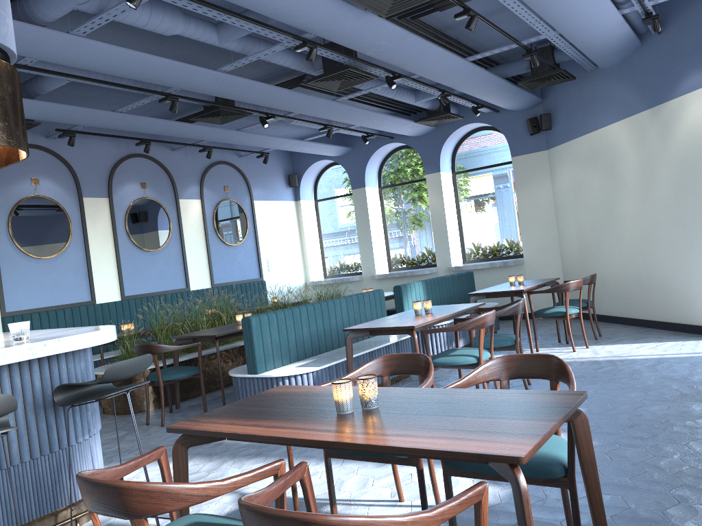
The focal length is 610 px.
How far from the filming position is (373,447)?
6.05 feet

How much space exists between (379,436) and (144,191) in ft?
27.8

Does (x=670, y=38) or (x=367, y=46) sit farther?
(x=670, y=38)

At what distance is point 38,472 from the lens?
10.8ft

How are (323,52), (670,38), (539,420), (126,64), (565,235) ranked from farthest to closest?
(565,235) → (670,38) → (323,52) → (126,64) → (539,420)

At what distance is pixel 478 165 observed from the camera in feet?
35.6

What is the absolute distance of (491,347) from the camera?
487 centimetres

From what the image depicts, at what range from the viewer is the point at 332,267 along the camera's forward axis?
1283cm

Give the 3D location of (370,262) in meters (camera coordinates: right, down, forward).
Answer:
(0.38, -0.01, 11.69)

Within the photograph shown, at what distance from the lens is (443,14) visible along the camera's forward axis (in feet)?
22.1

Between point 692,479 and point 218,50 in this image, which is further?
point 218,50

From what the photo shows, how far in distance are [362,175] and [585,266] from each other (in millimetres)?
4529

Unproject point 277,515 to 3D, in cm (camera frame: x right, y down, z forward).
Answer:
(-16, 55, 133)

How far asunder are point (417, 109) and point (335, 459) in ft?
25.6

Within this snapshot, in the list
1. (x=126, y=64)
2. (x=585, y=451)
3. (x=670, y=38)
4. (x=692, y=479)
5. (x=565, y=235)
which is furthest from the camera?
(x=565, y=235)

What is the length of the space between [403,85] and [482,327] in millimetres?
5703

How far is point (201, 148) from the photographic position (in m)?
10.6

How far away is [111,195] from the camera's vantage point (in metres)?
9.02

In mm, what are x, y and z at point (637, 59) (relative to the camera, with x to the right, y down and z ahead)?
(3471, -2473, 7373)

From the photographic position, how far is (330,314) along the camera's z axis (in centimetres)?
610

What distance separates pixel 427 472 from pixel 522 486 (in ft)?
7.03

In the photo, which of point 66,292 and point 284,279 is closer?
point 66,292

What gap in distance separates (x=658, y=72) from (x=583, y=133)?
1.68 metres
